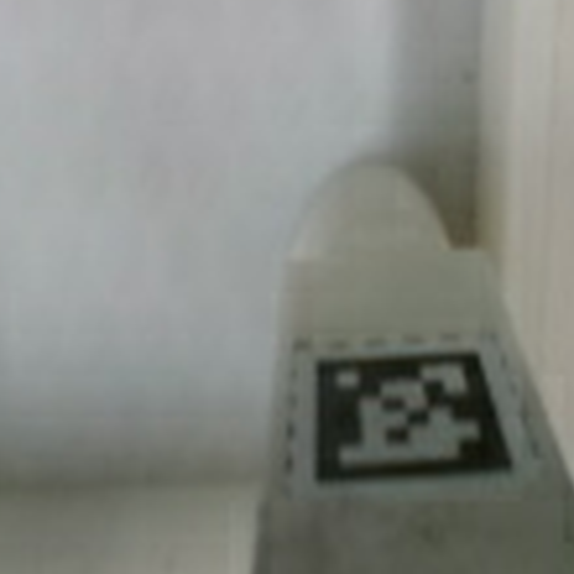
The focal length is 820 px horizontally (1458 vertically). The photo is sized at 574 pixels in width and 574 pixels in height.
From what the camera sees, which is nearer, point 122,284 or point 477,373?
point 477,373

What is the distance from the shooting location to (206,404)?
0.160 m

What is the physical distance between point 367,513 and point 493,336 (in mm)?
36

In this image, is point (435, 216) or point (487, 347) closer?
point (487, 347)

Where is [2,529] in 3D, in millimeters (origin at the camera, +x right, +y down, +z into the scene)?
(-51, 25, 155)

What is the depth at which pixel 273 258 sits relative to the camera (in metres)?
0.155

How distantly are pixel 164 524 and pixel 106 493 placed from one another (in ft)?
0.047

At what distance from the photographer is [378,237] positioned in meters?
0.133

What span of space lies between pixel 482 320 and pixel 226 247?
0.060 metres

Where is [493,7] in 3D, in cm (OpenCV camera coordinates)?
(3.5, -2.7, 13.9)

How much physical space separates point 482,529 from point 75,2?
0.329 ft

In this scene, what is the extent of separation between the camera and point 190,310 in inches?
6.17

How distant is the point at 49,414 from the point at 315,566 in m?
0.105

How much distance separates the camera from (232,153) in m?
0.152

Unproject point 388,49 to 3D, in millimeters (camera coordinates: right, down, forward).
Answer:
(18, -24, 148)

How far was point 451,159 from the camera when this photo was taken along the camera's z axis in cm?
15.2

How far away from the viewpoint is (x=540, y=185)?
12.6 cm

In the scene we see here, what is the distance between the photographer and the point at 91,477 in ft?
0.534

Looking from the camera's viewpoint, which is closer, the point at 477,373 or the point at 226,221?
the point at 477,373

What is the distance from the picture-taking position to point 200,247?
0.508 feet

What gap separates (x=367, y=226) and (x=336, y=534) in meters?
0.070
